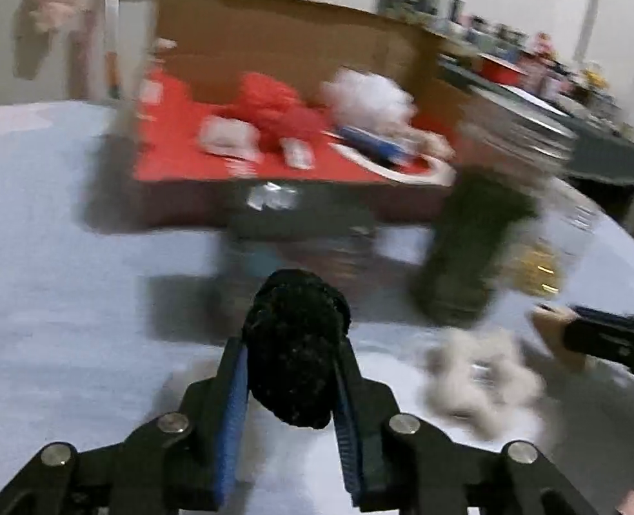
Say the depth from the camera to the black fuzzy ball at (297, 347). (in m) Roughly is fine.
0.11 metres
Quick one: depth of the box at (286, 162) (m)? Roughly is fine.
0.34 metres
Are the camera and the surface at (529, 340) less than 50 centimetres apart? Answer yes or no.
yes
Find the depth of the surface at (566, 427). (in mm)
175 millimetres
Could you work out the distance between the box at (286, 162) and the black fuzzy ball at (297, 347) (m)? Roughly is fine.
0.25 metres
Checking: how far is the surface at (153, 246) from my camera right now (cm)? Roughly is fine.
22 centimetres
